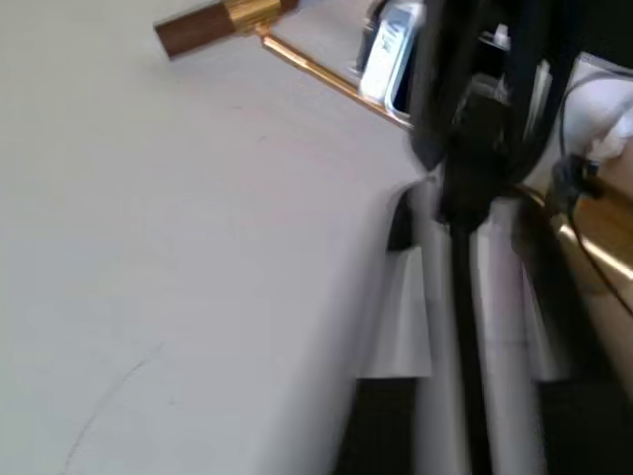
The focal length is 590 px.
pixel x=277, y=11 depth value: 22 inches
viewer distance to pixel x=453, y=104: 5 inches
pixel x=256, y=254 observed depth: 21 inches
